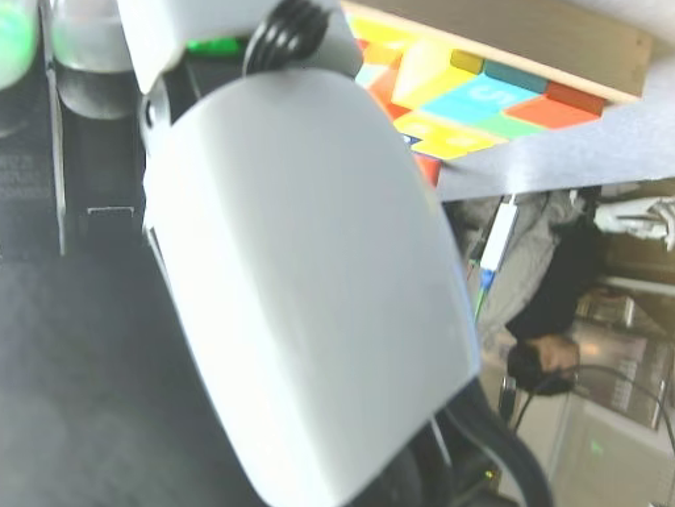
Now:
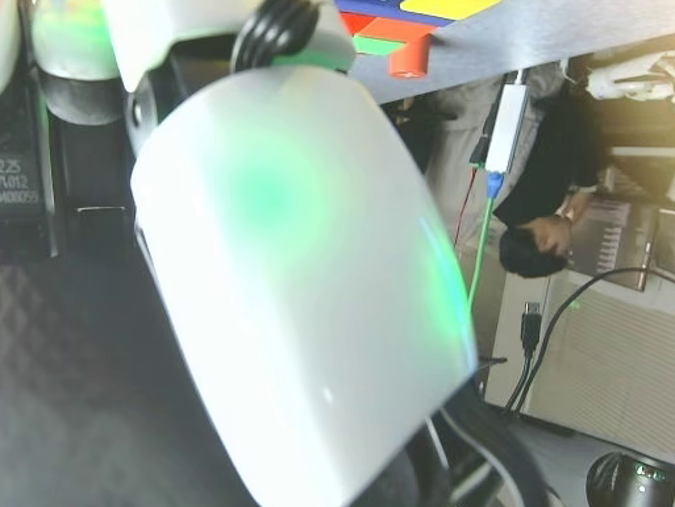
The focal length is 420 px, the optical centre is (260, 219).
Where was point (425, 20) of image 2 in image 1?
[427, 154]
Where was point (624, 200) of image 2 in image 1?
[641, 335]
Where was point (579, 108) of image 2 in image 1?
[596, 238]
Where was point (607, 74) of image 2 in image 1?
[611, 210]
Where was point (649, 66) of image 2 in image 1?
[646, 208]
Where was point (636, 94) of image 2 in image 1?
[637, 231]
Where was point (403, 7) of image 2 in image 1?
[413, 146]
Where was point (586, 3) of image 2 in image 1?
[542, 155]
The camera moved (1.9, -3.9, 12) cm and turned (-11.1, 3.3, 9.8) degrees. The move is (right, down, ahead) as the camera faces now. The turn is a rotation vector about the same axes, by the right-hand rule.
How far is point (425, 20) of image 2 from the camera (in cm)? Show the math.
In image 1: (427, 154)
Lens distortion: small
Without the rotation = (427, 154) rotated by (11.1, -3.3, -9.8) degrees = (387, 43)
Shift in x = 387 - 425 = -38 px
Pixels from centre = 387 - 260 = 127 px
Depth = (focal length · move right - pixels from centre · move ahead) / shift = (420 · 1.9 - 127 · 12) / (-38) = (798 - 1524) / (-38) = -726 / (-38) = 19.1 cm
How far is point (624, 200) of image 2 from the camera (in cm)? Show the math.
In image 1: (641, 335)
Lens distortion: too large to triangulate
Depth ≈ 153.9 cm
